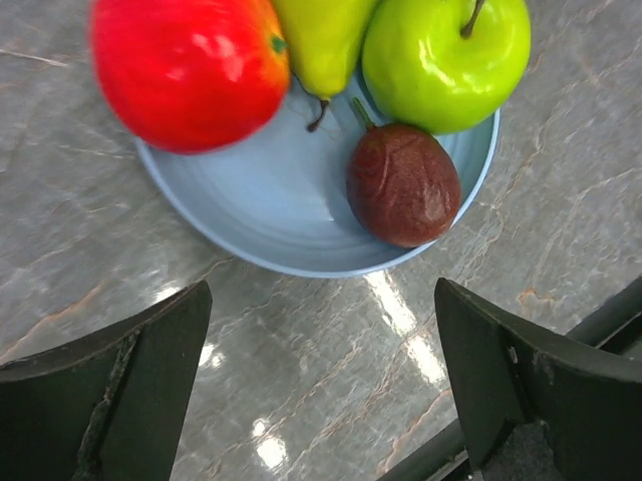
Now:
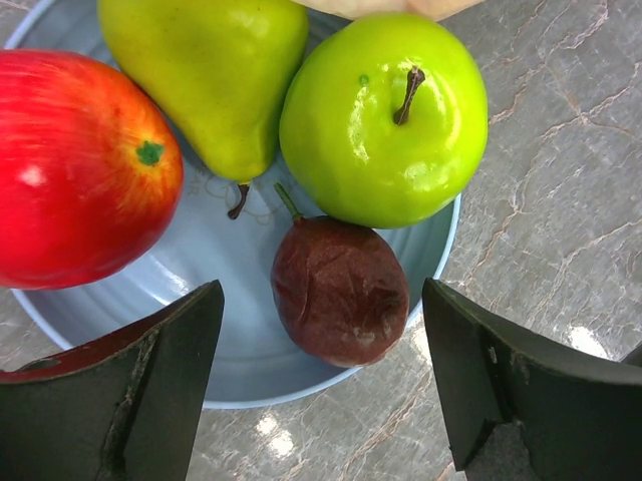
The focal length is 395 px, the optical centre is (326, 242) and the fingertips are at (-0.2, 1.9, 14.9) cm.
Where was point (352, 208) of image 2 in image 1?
[424, 105]
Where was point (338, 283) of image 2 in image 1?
[413, 160]
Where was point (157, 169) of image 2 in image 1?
[280, 58]
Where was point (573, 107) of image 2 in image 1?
[586, 69]
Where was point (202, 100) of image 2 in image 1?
[313, 14]
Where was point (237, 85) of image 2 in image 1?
[340, 4]
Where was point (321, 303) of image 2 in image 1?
[398, 177]
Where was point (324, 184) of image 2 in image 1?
[405, 84]
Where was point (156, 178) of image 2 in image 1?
[280, 64]
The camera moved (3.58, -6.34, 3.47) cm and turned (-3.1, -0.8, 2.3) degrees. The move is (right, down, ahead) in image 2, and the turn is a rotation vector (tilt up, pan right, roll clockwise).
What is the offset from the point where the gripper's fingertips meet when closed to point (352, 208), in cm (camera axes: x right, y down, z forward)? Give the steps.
Same point in image 1: (424, 105)
Lens distortion: small
Without the rotation = (424, 105) rotated by (3.1, 0.8, -2.3) degrees = (426, 76)
Parallax in y = 76 - 208 = -132 px
Pixels from centre = 76 - 242 = -166 px
Depth = (focal length · move down - pixels from centre · move ahead) / parallax = (395 · (-6.34) - (-166) · 3.47) / (-132) = (-2504.3 - (-576.02)) / (-132) = -1928.28 / (-132) = 14.6 cm
Right of the camera = (x - centre x) · depth / focal length = (352 - 326) · 14.6 / 395 = 1.0 cm
Down from the camera = (y - centre y) · depth / focal length = (208 - 242) · 14.6 / 395 = -1.3 cm
Offset = (right, down, depth) - fingertips = (1.0, -1.3, 14.6) - (-0.2, 1.9, 14.9) = (1.2, -3.2, -0.3) cm
Is that point where the fingertips would close? no
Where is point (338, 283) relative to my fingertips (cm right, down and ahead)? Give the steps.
Same point in image 1: (413, 160)
Lens distortion: small
Without the rotation = (413, 160) rotated by (3.1, 0.8, -2.3) degrees = (416, 134)
Parallax in y = 134 - 283 = -149 px
Pixels from centre = 134 - 242 = -108 px
Depth = (focal length · move down - pixels from centre · move ahead) / parallax = (395 · (-6.34) - (-108) · 3.47) / (-149) = (-2504.3 - (-374.76)) / (-149) = -2129.54 / (-149) = 14.3 cm
Right of the camera = (x - centre x) · depth / focal length = (338 - 326) · 14.3 / 395 = 0.4 cm
Down from the camera = (y - centre y) · depth / focal length = (283 - 242) · 14.3 / 395 = 1.5 cm
Offset = (right, down, depth) - fingertips = (0.4, 1.5, 14.3) - (-0.2, 1.9, 14.9) = (0.6, -0.4, -0.6) cm
Is that point where the fingertips would close? yes
